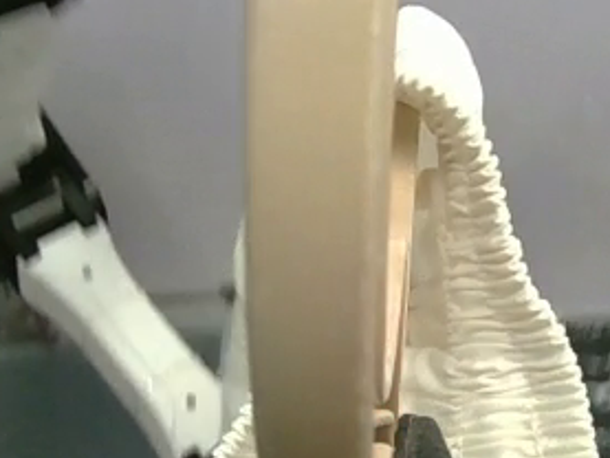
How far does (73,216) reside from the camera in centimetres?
69.6

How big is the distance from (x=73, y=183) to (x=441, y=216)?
56.2cm

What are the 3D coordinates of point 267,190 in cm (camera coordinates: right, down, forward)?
(-0.2, -0.2, 6.3)

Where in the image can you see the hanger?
(322,115)

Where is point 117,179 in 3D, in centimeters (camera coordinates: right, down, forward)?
(-16.3, -4.2, 88.6)

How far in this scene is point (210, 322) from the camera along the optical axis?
0.939m

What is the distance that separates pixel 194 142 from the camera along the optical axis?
0.858 metres

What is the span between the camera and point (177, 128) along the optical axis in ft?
2.790

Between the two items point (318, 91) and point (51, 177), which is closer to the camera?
point (318, 91)

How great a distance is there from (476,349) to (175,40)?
2.164 feet

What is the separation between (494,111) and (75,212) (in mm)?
357

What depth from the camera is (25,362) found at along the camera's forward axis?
914 mm

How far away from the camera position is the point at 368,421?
2.68 inches

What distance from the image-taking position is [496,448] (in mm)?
171

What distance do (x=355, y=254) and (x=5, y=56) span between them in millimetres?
543

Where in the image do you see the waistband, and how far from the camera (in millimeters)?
(494, 291), 178 millimeters

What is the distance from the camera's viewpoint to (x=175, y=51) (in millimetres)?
806
